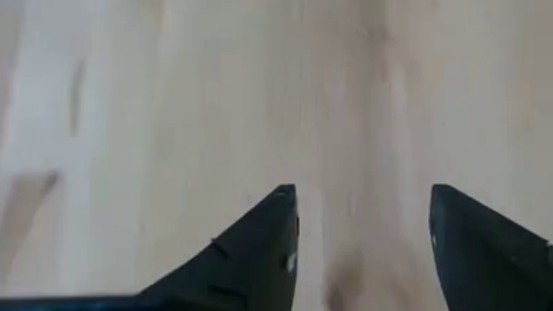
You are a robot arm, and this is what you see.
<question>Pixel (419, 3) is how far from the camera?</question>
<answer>Looks like 22.3cm.</answer>
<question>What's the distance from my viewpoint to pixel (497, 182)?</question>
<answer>19.3cm, roughly.</answer>
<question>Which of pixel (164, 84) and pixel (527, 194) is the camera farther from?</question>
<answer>Pixel (164, 84), I'd say.</answer>
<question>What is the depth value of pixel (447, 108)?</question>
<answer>Depth: 20.7cm.</answer>
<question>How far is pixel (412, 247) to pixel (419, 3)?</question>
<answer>That's roughly 12.2cm.</answer>
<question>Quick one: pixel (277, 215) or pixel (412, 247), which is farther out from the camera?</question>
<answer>Pixel (412, 247) lies farther out.</answer>
